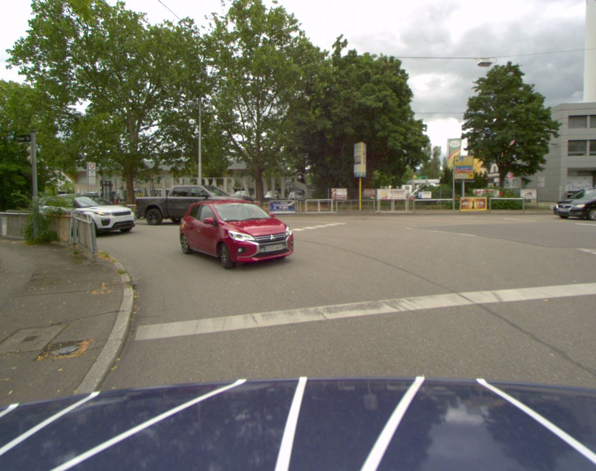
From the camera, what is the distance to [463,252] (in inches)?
367

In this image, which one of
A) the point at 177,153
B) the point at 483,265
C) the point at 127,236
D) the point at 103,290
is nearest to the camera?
the point at 103,290

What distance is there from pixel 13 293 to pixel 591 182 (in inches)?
2337

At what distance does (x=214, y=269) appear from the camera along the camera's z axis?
27.4ft

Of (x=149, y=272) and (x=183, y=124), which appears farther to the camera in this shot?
(x=183, y=124)

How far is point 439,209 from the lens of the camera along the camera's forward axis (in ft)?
86.8

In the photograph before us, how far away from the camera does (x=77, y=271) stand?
26.1 ft

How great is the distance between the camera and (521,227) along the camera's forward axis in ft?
47.7

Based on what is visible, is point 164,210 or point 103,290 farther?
point 164,210

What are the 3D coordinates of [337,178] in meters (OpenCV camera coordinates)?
(3.16, -4.63, 27.52)

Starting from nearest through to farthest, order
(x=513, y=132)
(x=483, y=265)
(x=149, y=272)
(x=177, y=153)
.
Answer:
(x=483, y=265) < (x=149, y=272) < (x=513, y=132) < (x=177, y=153)

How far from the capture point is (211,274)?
7922 mm

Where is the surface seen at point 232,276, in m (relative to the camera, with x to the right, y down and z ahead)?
(-1.42, 0.85, 7.64)

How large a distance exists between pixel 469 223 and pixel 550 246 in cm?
679

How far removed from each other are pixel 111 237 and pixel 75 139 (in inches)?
723

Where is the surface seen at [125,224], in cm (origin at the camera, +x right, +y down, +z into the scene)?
(-676, -48, 1370)

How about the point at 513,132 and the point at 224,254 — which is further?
the point at 513,132

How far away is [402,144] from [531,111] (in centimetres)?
941

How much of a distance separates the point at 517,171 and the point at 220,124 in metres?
24.0

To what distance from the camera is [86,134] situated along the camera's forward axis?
27.3 meters

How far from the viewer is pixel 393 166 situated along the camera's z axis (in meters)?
27.5

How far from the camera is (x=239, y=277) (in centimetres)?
753

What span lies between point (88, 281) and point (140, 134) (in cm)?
3292
